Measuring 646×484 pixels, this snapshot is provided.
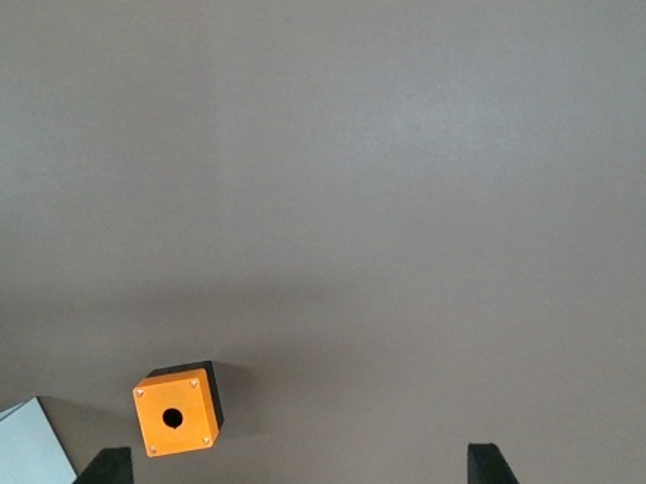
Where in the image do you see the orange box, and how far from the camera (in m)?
(176, 414), 0.606 m

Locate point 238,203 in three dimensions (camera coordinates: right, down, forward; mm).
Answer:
(-93, -43, 634)

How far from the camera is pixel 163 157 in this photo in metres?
0.633

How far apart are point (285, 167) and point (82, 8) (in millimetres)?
279

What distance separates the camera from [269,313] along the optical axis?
0.645 meters

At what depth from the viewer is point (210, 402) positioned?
615 millimetres

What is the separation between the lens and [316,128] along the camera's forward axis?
2.042ft

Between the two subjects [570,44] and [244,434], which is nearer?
[570,44]

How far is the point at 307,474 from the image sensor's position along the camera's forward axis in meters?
0.662

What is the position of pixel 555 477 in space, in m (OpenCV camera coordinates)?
(0.272, 0.276, 0.650)

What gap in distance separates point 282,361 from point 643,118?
1.580ft

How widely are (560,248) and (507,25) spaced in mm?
249

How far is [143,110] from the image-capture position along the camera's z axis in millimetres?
629

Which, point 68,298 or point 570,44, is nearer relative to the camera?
point 570,44

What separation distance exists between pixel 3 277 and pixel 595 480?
723 mm

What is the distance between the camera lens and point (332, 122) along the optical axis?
62.1 cm

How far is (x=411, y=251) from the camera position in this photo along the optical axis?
0.631 m
